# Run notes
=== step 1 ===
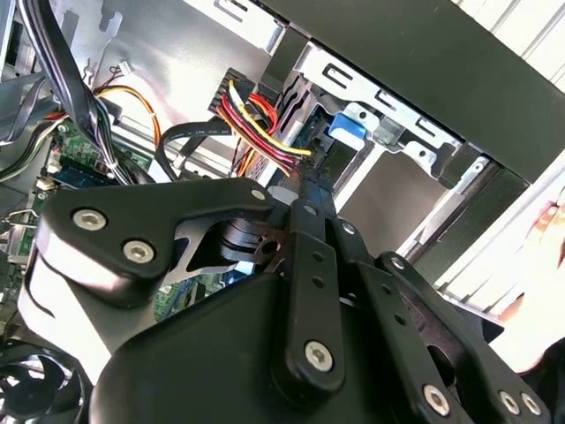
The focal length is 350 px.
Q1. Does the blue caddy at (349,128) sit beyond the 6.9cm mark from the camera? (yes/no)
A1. Yes.

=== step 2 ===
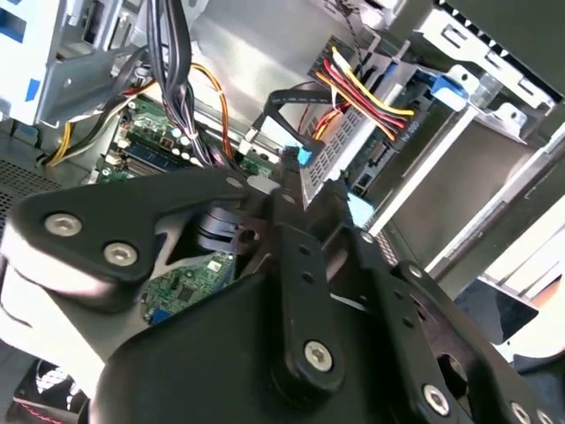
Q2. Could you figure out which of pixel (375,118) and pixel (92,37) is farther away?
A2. pixel (92,37)

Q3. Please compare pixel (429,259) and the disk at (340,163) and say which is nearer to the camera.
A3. disk at (340,163)

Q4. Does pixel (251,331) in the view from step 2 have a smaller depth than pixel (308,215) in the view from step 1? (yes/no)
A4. Yes.

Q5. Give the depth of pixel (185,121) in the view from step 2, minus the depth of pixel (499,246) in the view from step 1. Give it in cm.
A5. -14.4

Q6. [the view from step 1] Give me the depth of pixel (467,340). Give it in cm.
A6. 9.3

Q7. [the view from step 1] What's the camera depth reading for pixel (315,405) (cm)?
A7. 6.1

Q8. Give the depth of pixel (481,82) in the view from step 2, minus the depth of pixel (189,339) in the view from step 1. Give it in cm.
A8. 11.4

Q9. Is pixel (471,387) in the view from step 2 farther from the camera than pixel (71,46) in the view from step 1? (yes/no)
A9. No.

